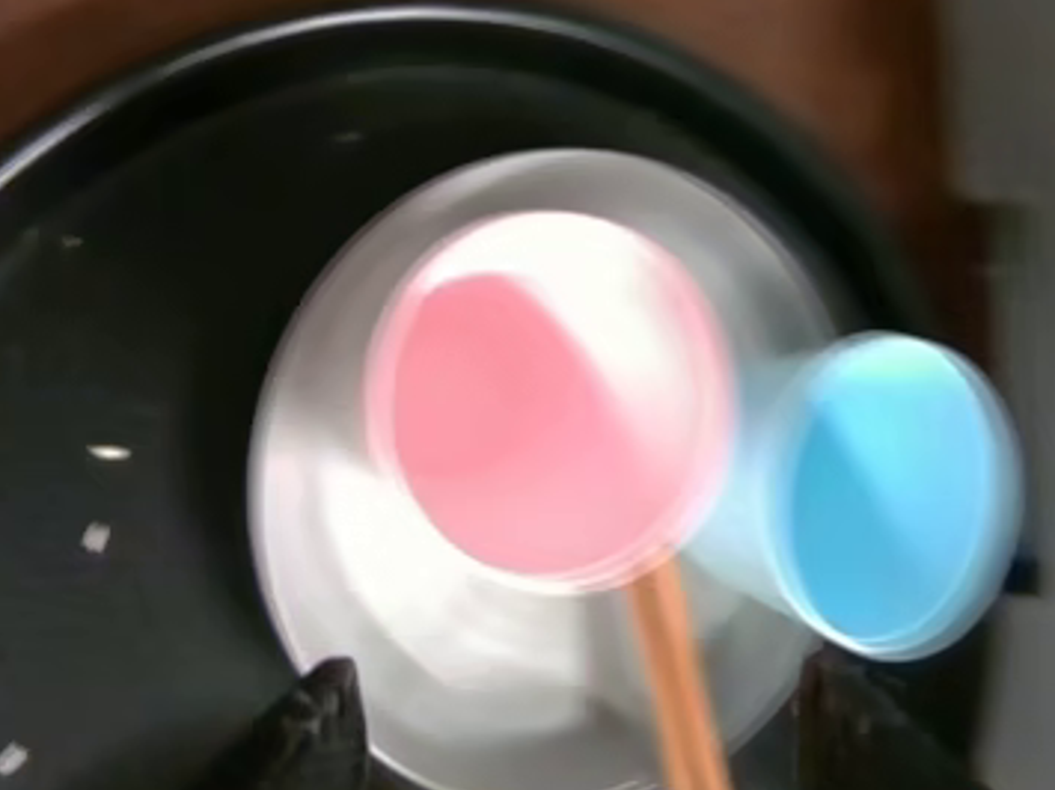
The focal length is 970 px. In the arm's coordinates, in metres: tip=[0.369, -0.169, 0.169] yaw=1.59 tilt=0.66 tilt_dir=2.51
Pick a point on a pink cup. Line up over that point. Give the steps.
Pink cup: at (548, 363)
Where the gripper would land: (301, 523)
Error right in the image ≈ 0.039 m
Error up in the image ≈ 0.039 m
Image right, in the arm's axes = (cos(yaw), sin(yaw)) = (cos(1.59), sin(1.59)) = (-0.019, 1.000)
Image up, in the arm's axes = (-sin(yaw), cos(yaw)) = (-1.000, -0.019)
Move = error right · image right + error up · image up = 0.039 · (-0.019, 1.000) + 0.039 · (-1.000, -0.019) = (-0.040, 0.038) m
Goal = tip + move = (0.369, -0.169) + (-0.040, 0.038) = (0.329, -0.131) m
Distance to move = √((-0.040)² + 0.038²) = 0.055 m
Lined up already (within 0.02 m)? 0.055 ≥ 0.02, so no
